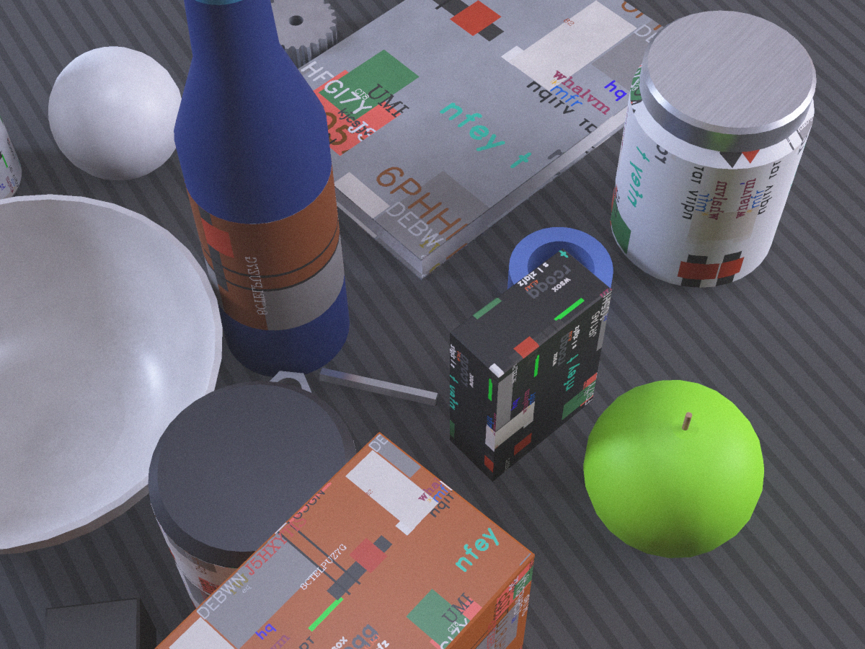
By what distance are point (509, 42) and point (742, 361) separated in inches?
8.72

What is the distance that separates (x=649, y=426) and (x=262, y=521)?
16.2 cm

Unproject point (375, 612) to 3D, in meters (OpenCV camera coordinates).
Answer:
(-0.016, 0.081, 0.362)

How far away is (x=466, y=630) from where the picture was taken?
0.36 meters

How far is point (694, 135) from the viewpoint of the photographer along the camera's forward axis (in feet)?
1.78

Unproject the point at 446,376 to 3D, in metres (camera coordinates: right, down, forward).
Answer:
(0.007, 0.024, 0.602)

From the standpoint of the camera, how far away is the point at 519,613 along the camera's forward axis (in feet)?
1.31

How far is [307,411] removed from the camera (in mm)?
465

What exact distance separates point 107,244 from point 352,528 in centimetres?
27.3

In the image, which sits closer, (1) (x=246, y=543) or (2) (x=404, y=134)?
(1) (x=246, y=543)

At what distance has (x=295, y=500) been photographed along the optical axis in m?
0.45

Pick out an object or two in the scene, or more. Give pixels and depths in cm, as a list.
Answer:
- ball (114, 113): 62.0 cm

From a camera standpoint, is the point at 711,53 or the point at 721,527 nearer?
the point at 721,527

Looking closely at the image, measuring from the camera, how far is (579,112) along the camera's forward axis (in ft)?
2.21

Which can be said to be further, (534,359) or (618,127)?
(618,127)

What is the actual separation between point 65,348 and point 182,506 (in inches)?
7.55

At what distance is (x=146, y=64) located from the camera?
0.64 metres

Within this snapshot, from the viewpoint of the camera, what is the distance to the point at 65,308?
61.1 centimetres
